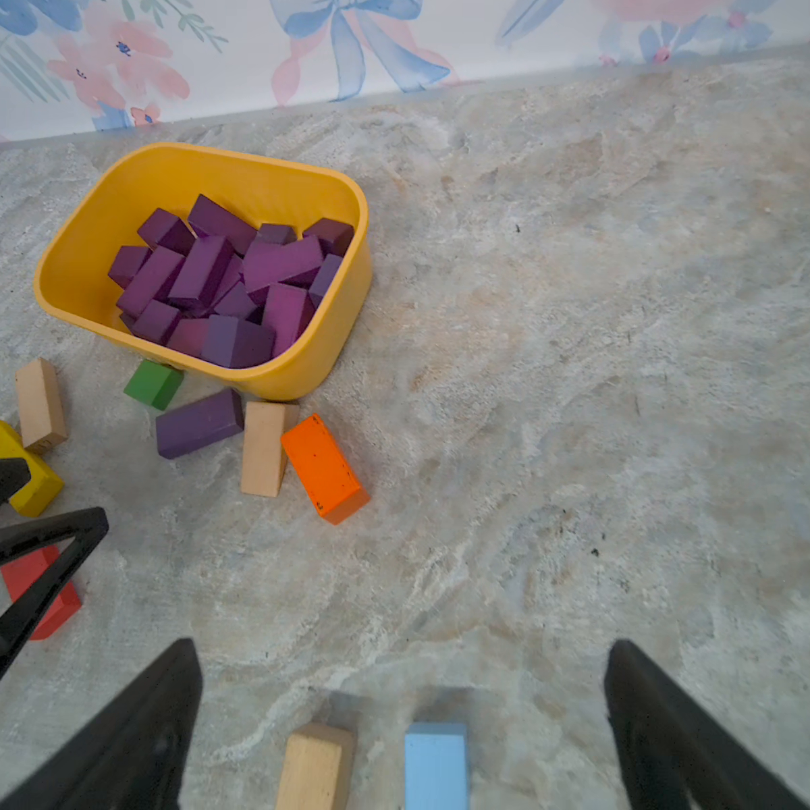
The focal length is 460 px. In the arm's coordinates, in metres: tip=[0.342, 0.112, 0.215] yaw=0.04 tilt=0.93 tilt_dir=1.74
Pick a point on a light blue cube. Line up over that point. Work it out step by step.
Light blue cube: pixel (435, 740)
Going straight down, the gripper lands at: (469, 653)
Gap right in the picture ≈ -0.018 m
Gap up in the picture ≈ -0.037 m
Picture right, in the arm's axes = (cos(yaw), sin(yaw)) = (cos(0.04), sin(0.04)) = (0.999, 0.040)
Picture up, in the arm's axes = (-sin(yaw), cos(yaw)) = (-0.040, 0.999)
Move = gap right × picture right + gap up × picture up = -0.018 × (0.999, 0.040) + (-0.037) × (-0.040, 0.999) = (-0.017, -0.038) m
Goal = tip + move = (0.342, 0.112) + (-0.017, -0.038) = (0.325, 0.074) m
Distance to move = √((-0.017)² + (-0.038)²) = 0.042 m
Lined up to begin with (within 0.02 m)? 0.042 ≥ 0.02, so no
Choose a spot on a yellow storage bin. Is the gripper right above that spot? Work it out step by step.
Yellow storage bin: pixel (268, 190)
Going straight down, the gripper lands at: (469, 653)
Gap right in the picture ≈ -0.147 m
Gap up in the picture ≈ 0.315 m
Picture right, in the arm's axes = (cos(yaw), sin(yaw)) = (cos(0.04), sin(0.04)) = (0.999, 0.040)
Picture up, in the arm's axes = (-sin(yaw), cos(yaw)) = (-0.040, 0.999)
Move = gap right × picture right + gap up × picture up = -0.147 × (0.999, 0.040) + 0.315 × (-0.040, 0.999) = (-0.159, 0.309) m
Goal = tip + move = (0.342, 0.112) + (-0.159, 0.309) = (0.183, 0.421) m
Distance to move = √((-0.159)² + 0.309²) = 0.348 m
Lined up (within 0.02 m)? 0.348 ≥ 0.02, so no
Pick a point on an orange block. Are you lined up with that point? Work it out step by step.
Orange block: pixel (335, 491)
Going straight down, the gripper lands at: (469, 653)
Gap right in the picture ≈ -0.080 m
Gap up in the picture ≈ 0.087 m
Picture right, in the arm's axes = (cos(yaw), sin(yaw)) = (cos(0.04), sin(0.04)) = (0.999, 0.040)
Picture up, in the arm's axes = (-sin(yaw), cos(yaw)) = (-0.040, 0.999)
Move = gap right × picture right + gap up × picture up = -0.080 × (0.999, 0.040) + 0.087 × (-0.040, 0.999) = (-0.083, 0.084) m
Goal = tip + move = (0.342, 0.112) + (-0.083, 0.084) = (0.259, 0.196) m
Distance to move = √((-0.083)² + 0.084²) = 0.118 m
Lined up (within 0.02 m)? 0.118 ≥ 0.02, so no
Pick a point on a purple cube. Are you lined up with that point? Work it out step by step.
Purple cube: pixel (200, 423)
Going straight down, the gripper lands at: (469, 653)
Gap right in the picture ≈ -0.194 m
Gap up in the picture ≈ 0.143 m
Picture right, in the arm's axes = (cos(yaw), sin(yaw)) = (cos(0.04), sin(0.04)) = (0.999, 0.040)
Picture up, in the arm's axes = (-sin(yaw), cos(yaw)) = (-0.040, 0.999)
Move = gap right × picture right + gap up × picture up = -0.194 × (0.999, 0.040) + 0.143 × (-0.040, 0.999) = (-0.200, 0.135) m
Goal = tip + move = (0.342, 0.112) + (-0.200, 0.135) = (0.142, 0.247) m
Distance to move = √((-0.200)² + 0.135²) = 0.241 m
Lined up (within 0.02 m)? 0.241 ≥ 0.02, so no
